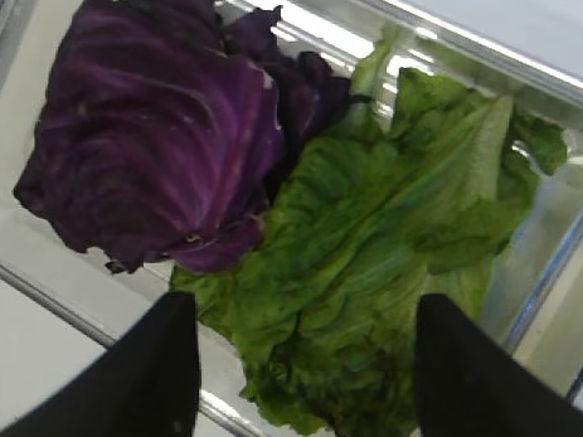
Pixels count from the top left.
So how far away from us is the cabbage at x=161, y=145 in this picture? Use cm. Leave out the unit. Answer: 20.1
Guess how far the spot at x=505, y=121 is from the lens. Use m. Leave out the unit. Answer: 0.188
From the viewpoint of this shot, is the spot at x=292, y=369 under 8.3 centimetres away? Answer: nope
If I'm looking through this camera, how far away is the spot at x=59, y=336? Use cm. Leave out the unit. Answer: 26.6
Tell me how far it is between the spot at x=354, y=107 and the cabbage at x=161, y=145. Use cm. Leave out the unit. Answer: 6.5
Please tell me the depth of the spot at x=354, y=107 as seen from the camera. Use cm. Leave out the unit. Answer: 20.4
